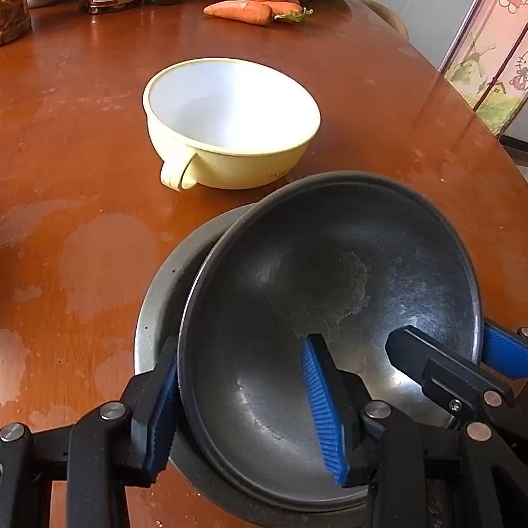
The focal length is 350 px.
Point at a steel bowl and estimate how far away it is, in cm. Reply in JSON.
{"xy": [326, 289], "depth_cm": 14.2}
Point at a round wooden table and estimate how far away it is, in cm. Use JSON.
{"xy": [55, 199], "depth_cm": 19.6}
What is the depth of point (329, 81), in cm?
33.6
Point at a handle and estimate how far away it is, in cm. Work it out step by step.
Location: (178, 168)
Edge pixels: (178, 191), (179, 143)
Size in the image = √((179 − 178)² + (191 − 143)²) = 48 px
Actual size ≈ 2.6 cm
Depth = focal length × actual size / size in the image = 350 × 2.6 / 48 = 19.0 cm
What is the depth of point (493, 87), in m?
1.494
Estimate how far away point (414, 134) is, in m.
0.313
